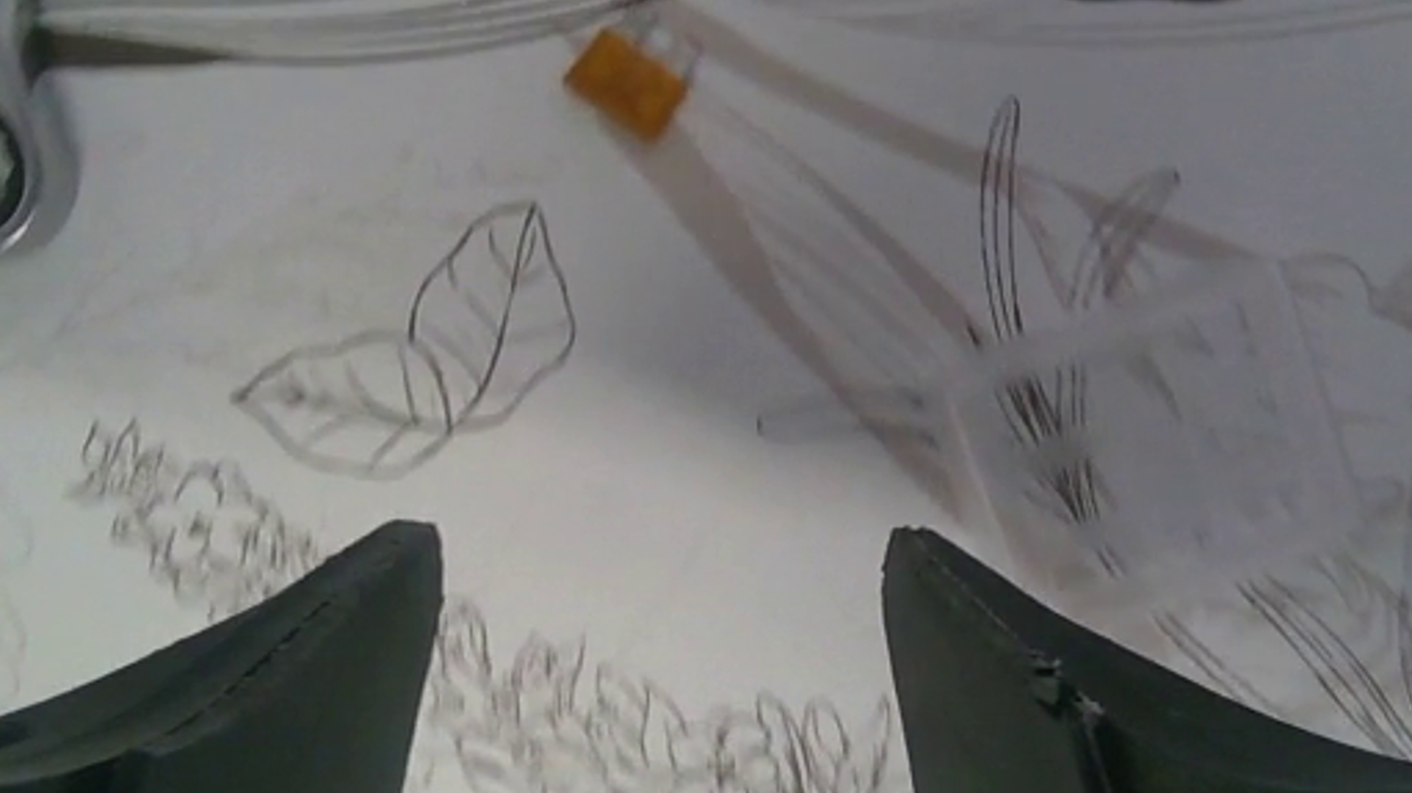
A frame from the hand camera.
[request] The yellow fuse width? Measure in m. Reply in plain English.
[reply] About 0.019 m.
[request] please estimate depth for the yellow fuse
Measure in m. Reply in plain English.
[reply] I'd say 0.190 m.
